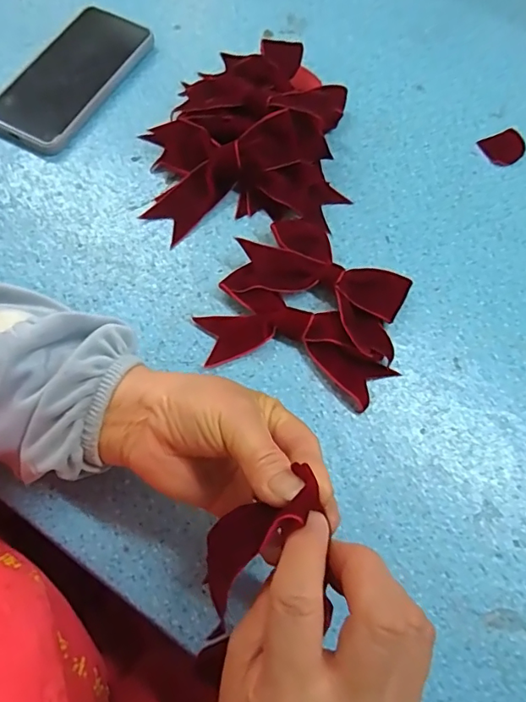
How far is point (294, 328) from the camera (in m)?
0.35
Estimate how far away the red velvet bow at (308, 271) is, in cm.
38.1
